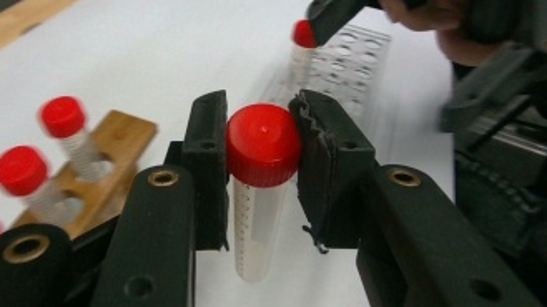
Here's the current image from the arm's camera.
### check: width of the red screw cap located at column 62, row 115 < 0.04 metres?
yes

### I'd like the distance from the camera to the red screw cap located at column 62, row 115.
17.5 centimetres

